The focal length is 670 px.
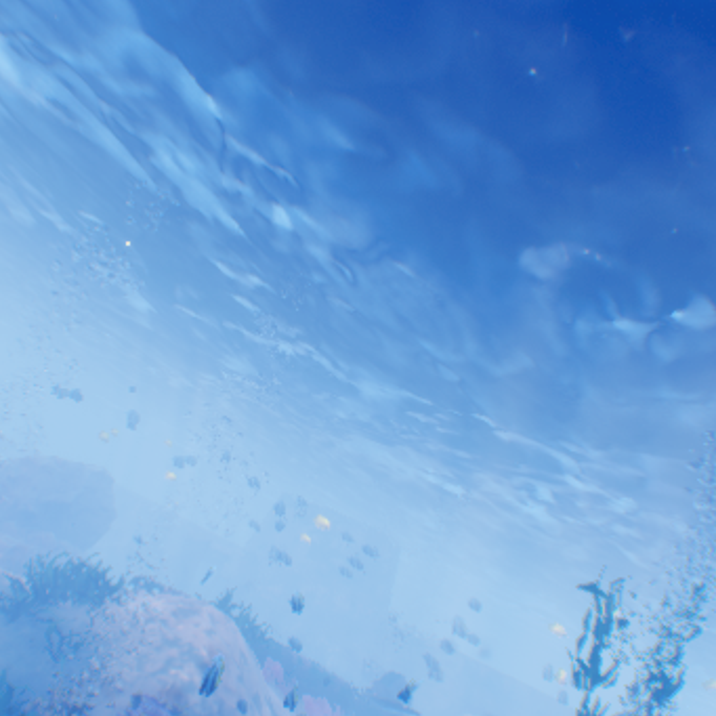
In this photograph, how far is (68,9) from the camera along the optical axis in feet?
42.3

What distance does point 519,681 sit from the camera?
3841 centimetres

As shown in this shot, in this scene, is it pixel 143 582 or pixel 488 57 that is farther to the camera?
pixel 143 582

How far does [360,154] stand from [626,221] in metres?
4.82

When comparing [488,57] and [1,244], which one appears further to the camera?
[1,244]

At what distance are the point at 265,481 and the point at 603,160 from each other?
2228 inches

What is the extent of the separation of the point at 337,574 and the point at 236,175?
32407 mm

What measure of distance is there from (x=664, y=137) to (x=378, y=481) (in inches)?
1219

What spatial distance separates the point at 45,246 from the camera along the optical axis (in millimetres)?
27647

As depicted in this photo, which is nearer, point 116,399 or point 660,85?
point 660,85

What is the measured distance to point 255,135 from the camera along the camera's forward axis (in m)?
13.9

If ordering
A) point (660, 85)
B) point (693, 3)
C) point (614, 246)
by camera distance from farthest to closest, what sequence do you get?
point (614, 246) → point (660, 85) → point (693, 3)

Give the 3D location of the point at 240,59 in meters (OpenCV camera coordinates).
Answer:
(-2.14, -5.22, 12.06)

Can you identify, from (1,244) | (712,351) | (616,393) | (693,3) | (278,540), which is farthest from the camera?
(278,540)

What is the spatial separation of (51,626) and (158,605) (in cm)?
298

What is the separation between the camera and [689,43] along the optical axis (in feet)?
27.8

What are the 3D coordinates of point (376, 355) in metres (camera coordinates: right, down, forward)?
(0.49, 0.01, 21.58)

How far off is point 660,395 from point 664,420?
50.6 inches

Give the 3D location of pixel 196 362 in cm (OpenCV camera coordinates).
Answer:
(-833, 30, 3346)

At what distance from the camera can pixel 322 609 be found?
1557 inches

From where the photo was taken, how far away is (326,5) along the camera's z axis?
33.5 feet

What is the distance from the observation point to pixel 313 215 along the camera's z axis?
15643 millimetres

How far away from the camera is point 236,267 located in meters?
20.4
